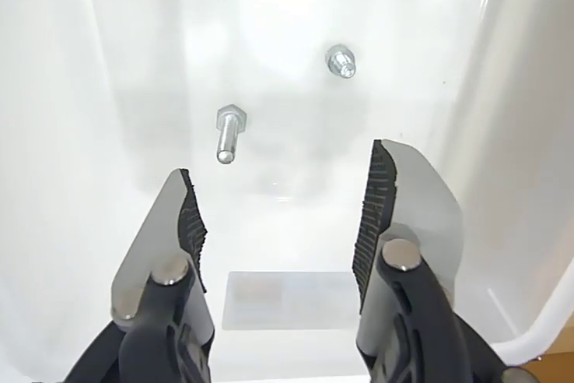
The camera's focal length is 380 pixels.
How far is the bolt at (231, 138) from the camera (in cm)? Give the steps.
Actual span ≈ 2.9 cm
Edge pixels: (231, 104), (231, 162)
Span in pixels = 162 - 104 = 58 px
Depth = focal length × actual span / span in pixels = 380 × 2.9 / 58 = 19.0 cm
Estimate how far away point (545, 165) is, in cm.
14.5
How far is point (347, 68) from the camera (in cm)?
17.1
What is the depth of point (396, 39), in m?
0.173
